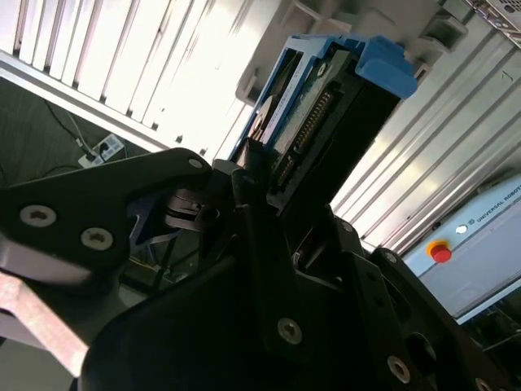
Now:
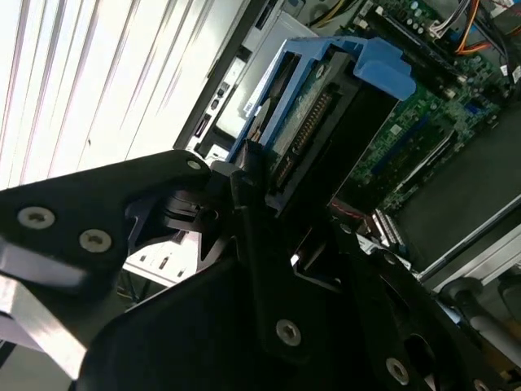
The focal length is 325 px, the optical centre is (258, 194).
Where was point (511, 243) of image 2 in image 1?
out of view
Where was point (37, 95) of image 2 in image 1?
out of view
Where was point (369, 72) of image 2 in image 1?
moved
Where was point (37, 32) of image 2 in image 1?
out of view
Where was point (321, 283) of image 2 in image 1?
on the gripper
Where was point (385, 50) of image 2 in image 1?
on the gripper
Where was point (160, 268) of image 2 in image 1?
hidden
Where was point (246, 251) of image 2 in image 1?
on the gripper
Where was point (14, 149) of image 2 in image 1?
out of view
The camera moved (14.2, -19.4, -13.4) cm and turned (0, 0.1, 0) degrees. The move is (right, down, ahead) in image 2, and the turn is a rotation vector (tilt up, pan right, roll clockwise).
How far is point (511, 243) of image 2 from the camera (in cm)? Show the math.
In image 1: out of view, so can't triangulate
Depth ~ 58.9 cm
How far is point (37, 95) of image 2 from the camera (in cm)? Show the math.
In image 1: out of view, so can't triangulate
Depth ~ 46.8 cm
